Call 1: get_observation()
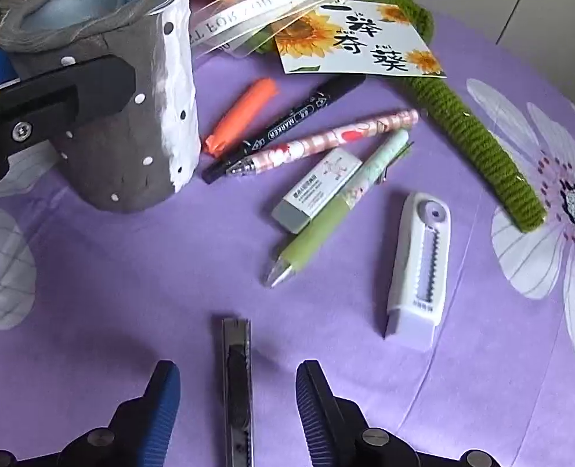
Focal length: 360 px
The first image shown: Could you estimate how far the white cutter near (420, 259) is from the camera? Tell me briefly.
Somewhere near 15.2 cm.
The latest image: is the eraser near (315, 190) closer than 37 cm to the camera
Yes.
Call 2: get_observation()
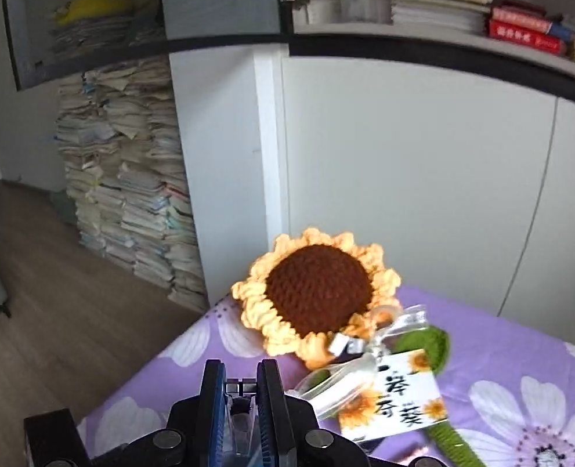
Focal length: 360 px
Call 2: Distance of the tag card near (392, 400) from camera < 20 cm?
No.
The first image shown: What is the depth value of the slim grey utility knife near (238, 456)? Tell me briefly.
Maybe 11.4 cm.
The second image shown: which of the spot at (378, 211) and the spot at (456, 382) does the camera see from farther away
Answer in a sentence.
The spot at (378, 211) is further away.
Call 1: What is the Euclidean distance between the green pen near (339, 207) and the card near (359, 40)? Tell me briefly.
Straight line: 13.1 cm.
